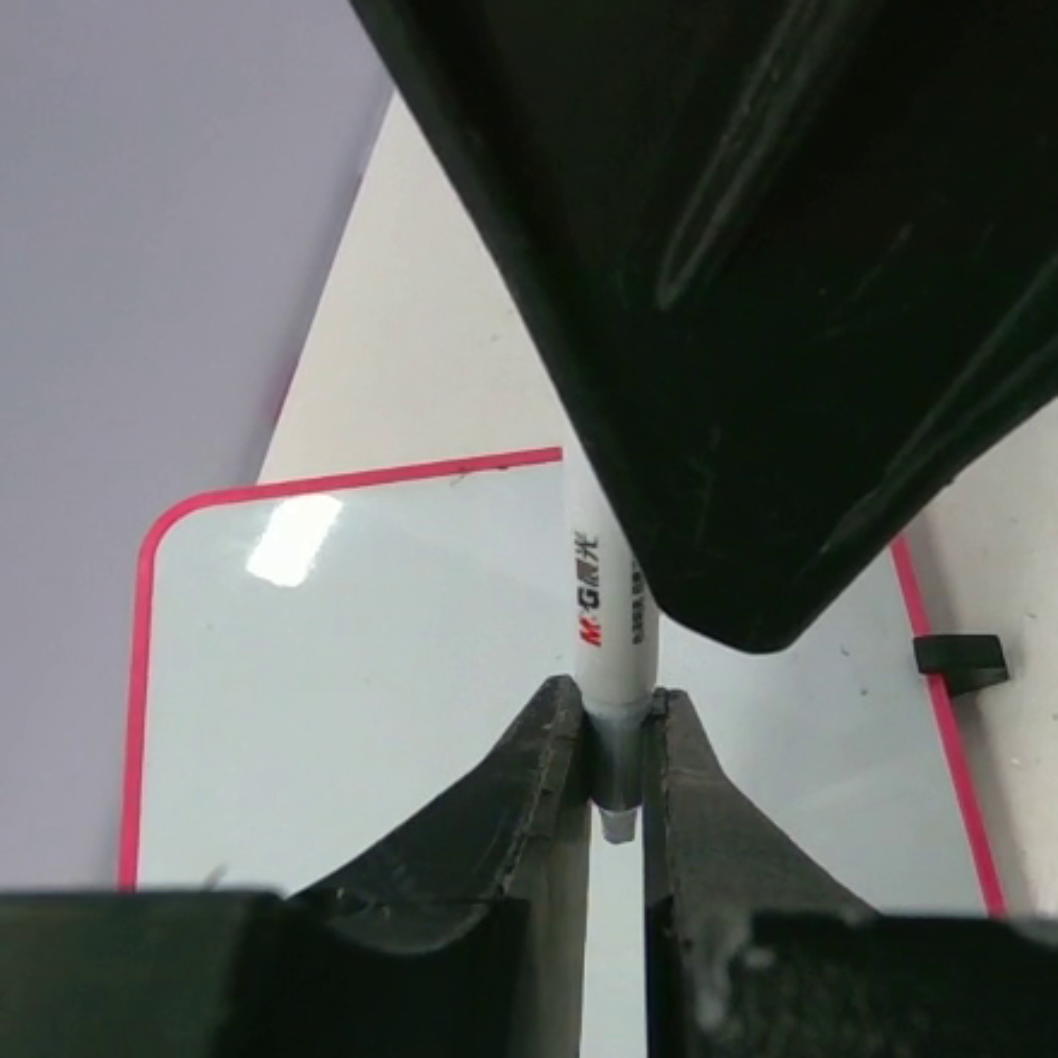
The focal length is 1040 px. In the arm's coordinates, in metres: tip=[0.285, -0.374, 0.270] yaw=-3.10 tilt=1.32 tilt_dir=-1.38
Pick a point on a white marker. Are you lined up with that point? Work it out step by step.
White marker: pixel (614, 607)
Where the gripper would land if lowered vertically: (1016, 893)
Offset right in the picture ≈ 0.019 m (measured in the arm's xy plane; from this camera angle, the point appears left of the landing spot)
Offset up in the picture ≈ 0.001 m
Picture right, in the arm's axes = (cos(yaw), sin(yaw)) = (cos(-3.10), sin(-3.10)) = (-0.999, -0.042)
Picture up, in the arm's axes = (-sin(yaw), cos(yaw)) = (0.042, -0.999)
Move = offset right · picture right + offset up · picture up = 0.019 · (-0.999, -0.042) + 0.001 · (0.042, -0.999) = (-0.019, -0.002) m
New position = tip + move = (0.285, -0.374) + (-0.019, -0.002) = (0.266, -0.376) m
Distance to move = √((-0.019)² + (-0.002)²) = 0.019 m
Lined up (within 0.02 m)? 0.019 < 0.02, so yes
